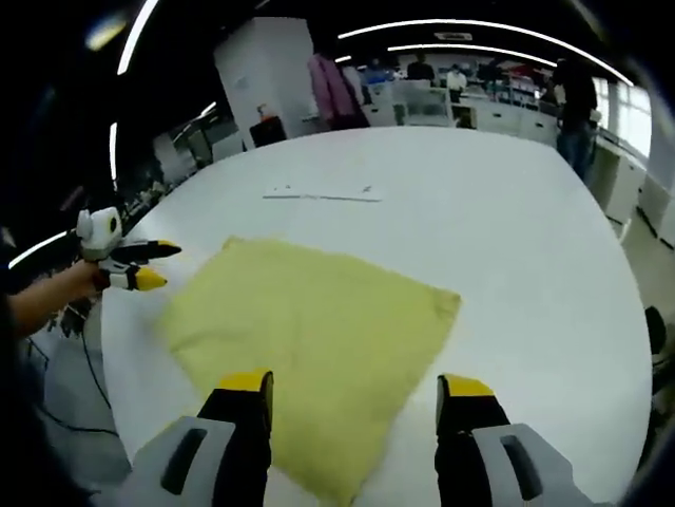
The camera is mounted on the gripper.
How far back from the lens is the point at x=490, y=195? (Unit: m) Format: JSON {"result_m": 0.297}
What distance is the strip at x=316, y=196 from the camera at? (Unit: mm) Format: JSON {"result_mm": 405}
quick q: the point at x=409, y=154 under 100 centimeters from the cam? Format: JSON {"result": true}
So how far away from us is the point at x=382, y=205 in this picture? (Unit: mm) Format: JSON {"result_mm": 333}
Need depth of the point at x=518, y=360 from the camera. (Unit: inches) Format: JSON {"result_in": 5.4}
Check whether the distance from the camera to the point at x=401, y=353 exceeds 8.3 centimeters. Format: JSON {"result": true}
